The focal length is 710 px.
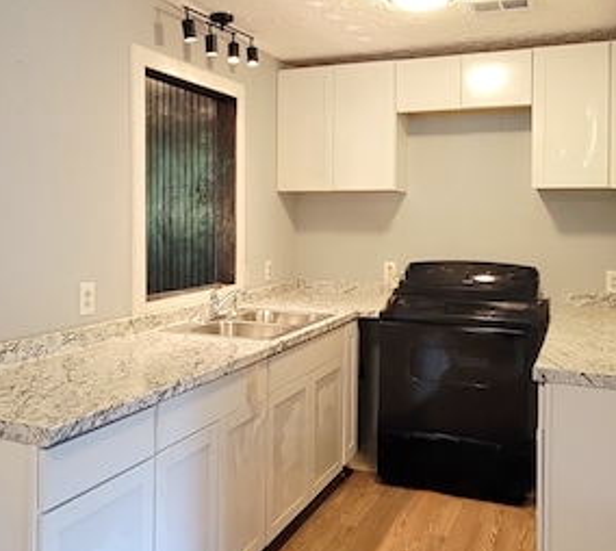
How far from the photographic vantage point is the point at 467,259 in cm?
403

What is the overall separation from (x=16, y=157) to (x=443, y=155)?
2.56 m

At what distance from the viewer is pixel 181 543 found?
6.85ft

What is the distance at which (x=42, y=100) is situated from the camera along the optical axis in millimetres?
2174

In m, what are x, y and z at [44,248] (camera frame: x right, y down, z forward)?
(-0.86, -0.09, 2.23)

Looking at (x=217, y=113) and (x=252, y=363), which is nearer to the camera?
(x=252, y=363)

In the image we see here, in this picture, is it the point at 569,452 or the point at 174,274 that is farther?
the point at 174,274

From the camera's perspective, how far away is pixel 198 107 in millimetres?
3312

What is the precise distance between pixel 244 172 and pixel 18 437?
7.52 ft

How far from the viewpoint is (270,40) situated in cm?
350

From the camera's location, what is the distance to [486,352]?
3.32m

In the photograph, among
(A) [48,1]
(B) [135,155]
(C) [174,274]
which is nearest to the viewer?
(A) [48,1]

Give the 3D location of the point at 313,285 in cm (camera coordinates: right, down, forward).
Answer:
(1, 4, 432)

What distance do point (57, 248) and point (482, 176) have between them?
8.13 ft

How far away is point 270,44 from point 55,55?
62.7 inches

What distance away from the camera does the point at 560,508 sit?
7.48 feet

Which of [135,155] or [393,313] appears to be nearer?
[135,155]

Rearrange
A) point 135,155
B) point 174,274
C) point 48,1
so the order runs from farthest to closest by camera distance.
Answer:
point 174,274 > point 135,155 > point 48,1

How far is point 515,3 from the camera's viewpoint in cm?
295

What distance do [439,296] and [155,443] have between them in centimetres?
210

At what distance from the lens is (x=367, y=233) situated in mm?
4203

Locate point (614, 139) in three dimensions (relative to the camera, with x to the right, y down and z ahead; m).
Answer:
(1.40, -0.64, 3.40)

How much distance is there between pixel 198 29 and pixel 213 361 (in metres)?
1.55
